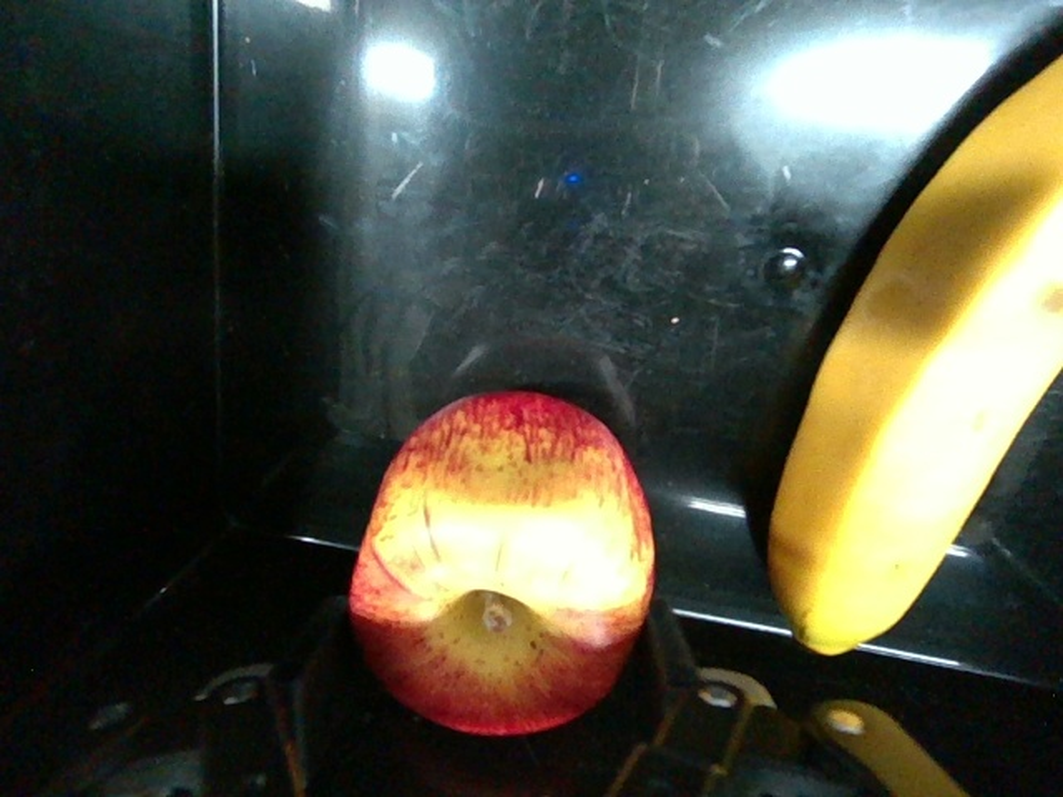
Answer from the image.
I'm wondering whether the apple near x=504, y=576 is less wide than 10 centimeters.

yes

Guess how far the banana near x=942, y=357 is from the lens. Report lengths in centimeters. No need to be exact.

13 centimeters

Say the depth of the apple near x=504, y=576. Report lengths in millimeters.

126 millimeters

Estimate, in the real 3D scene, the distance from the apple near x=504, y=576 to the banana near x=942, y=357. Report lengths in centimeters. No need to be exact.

10 centimeters

